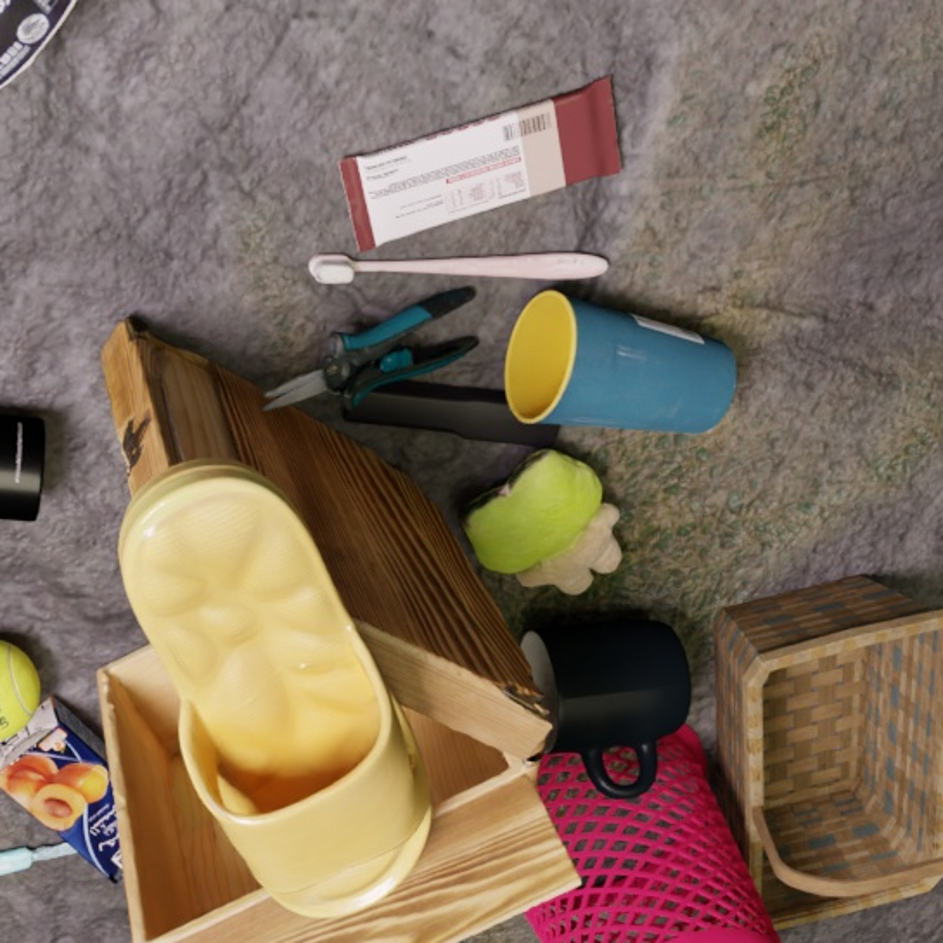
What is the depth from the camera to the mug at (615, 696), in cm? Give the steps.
Opposite edges: (612, 615), (613, 799)
True size across the view ≈ 12.3 cm
Apparent size = √((613 − 612)² + (799 − 615)²) = 184 px
Focal length ≈ 1590 px
Distance from the camera = focal length × true size / apparent size = 1590 × 12.3 / 184 = 106.3 cm
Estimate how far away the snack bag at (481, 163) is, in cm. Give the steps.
Opposite edges: (347, 204), (617, 120)
True size across the view ≈ 16.0 cm
Apparent size = √((617 − 347)² + (204 − 120)²) = 283 px
Distance from the camera = focal length × true size / apparent size = 1590 × 16.0 / 283 = 89.9 cm
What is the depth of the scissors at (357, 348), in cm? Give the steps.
Opposite edges: (264, 407), (473, 290)
True size across the view ≈ 14.1 cm
Apparent size = √((473 − 264)² + (407 − 290)²) = 240 px
Distance from the camera = focal length × true size / apparent size = 1590 × 14.1 / 240 = 93.4 cm
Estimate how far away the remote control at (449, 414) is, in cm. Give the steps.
Opposite edges: (342, 404), (558, 432)
True size across the view ≈ 13.4 cm
Apparent size = √((558 − 342)² + (432 − 404)²) = 218 px
Distance from the camera = focal length × true size / apparent size = 1590 × 13.4 / 218 = 97.7 cm
